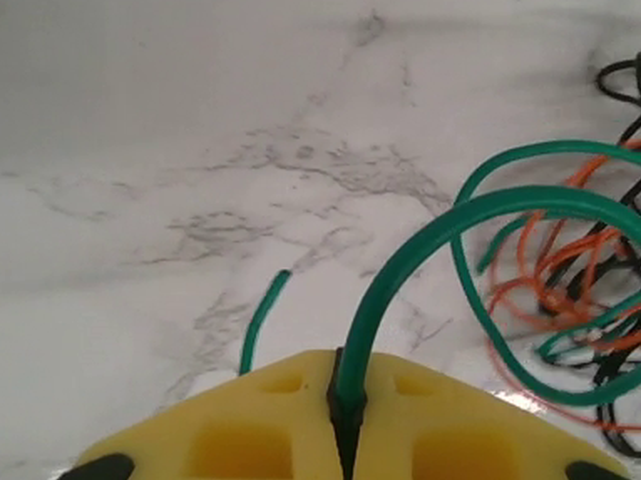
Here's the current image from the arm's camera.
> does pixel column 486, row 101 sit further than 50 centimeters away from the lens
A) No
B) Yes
A
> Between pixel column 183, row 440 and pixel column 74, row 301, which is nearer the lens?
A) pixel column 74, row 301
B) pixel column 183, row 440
B
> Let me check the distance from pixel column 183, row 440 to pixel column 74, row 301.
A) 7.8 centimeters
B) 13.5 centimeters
B
